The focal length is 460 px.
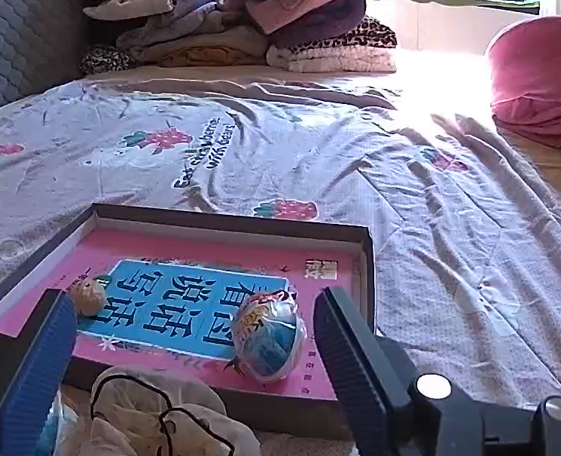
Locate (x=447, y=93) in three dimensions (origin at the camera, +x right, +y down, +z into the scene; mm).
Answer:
(388, -291, 972)

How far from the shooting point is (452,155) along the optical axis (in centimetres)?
67.9

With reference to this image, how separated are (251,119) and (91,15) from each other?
83.3cm

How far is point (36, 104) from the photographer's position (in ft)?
2.946

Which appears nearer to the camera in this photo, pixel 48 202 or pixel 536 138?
pixel 48 202

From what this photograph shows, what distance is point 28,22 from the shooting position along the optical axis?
1.079 meters

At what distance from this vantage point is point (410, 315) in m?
0.388

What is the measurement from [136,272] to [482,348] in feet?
1.047

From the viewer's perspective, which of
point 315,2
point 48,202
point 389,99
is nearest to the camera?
point 48,202

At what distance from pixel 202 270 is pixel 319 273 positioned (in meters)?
0.111

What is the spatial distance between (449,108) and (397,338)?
0.629 m

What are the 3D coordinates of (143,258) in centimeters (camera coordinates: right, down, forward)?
(-13.7, 3.2, 45.2)

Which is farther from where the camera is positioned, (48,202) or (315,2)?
(315,2)

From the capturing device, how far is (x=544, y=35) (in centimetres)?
74.1

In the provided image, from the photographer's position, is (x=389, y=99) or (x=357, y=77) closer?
(x=389, y=99)

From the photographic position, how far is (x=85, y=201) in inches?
21.47

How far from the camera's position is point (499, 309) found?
1.252ft

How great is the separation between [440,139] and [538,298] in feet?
1.331

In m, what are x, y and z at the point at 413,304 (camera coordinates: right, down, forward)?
(0.120, 0.070, 0.400)

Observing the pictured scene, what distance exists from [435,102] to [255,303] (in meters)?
0.739

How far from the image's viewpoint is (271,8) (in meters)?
1.209

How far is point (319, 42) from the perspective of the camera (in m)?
1.251

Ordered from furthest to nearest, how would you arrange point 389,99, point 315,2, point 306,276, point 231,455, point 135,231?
point 315,2 > point 389,99 > point 135,231 > point 306,276 > point 231,455
